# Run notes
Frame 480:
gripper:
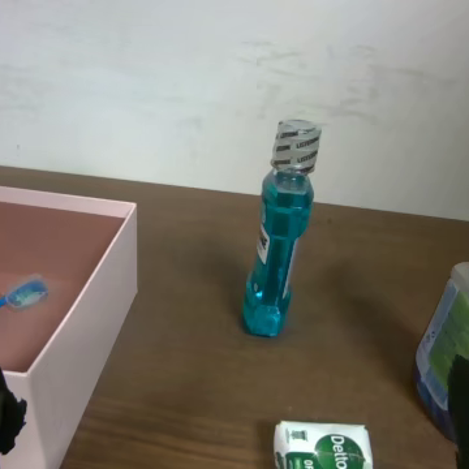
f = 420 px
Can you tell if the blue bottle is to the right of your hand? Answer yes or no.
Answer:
yes
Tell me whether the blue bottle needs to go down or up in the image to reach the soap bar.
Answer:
down
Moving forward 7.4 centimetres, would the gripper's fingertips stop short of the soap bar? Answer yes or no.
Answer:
yes
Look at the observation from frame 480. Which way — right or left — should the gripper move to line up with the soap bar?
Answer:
right
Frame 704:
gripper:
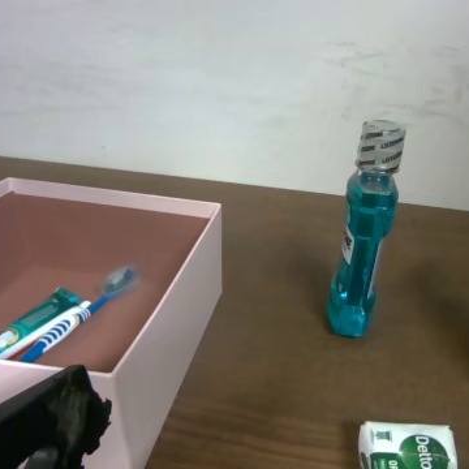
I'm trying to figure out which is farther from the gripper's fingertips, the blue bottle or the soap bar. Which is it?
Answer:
blue bottle
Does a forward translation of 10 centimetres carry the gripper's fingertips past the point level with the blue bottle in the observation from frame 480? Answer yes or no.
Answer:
no
